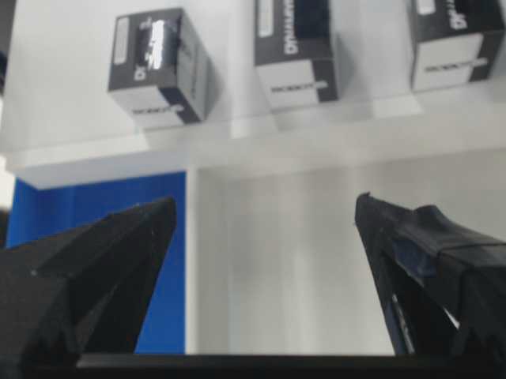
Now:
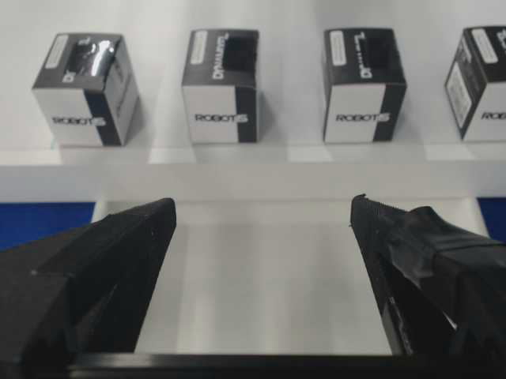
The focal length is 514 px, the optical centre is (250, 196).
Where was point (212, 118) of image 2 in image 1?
[289, 89]
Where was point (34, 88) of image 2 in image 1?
[109, 90]
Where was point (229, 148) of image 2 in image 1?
[310, 109]
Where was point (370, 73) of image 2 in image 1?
[464, 22]
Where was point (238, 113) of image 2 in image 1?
[316, 80]
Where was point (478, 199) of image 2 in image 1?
out of view
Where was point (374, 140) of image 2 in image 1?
[469, 82]
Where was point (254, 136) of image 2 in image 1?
[335, 94]
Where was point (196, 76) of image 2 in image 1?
[267, 51]
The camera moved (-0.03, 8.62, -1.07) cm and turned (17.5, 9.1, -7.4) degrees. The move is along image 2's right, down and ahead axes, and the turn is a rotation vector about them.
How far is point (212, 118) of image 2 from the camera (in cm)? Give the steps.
Match in image 1: (289, 89)
Lens distortion: small
With the camera's turn undone = (289, 89) rotated by (-17.5, -9.1, 7.4) degrees = (210, 248)
Parallax in y = 248 - 118 = 130 px
Pixels from centre = 248 - 196 = 52 px
Depth = (focal length * move down - pixels from centre * move ahead) / parallax = (514 * 8.62 - 52 * (-1.07)) / 130 = (4430.68 - (-55.64)) / 130 = 4486.32 / 130 = 34.5 cm
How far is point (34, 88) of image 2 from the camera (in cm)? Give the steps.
Match in image 1: (109, 90)
Lens distortion: small
With the camera's turn undone = (109, 90) rotated by (-17.5, -9.1, 7.4) degrees = (26, 224)
Parallax in y = 224 - 88 = 136 px
Pixels from centre = 224 - 196 = 28 px
Depth = (focal length * move down - pixels from centre * move ahead) / parallax = (514 * 8.62 - 28 * (-1.07)) / 136 = (4430.68 - (-29.96)) / 136 = 4460.64 / 136 = 32.8 cm
